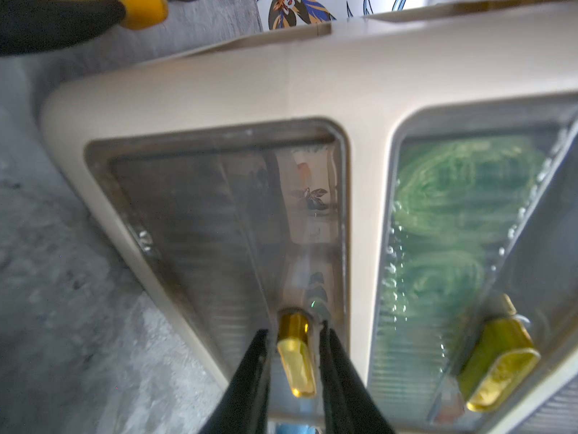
Q: How long would a straight line from the green mass at (458, 210) to the gold handle at (295, 357) be?
A: Looks like 0.071 metres.
Q: What would you say the width of the gold handle is?
A: Roughly 0.011 metres.
Q: From this vantage point, how far off is the gold handle?
A: Maybe 0.088 metres.
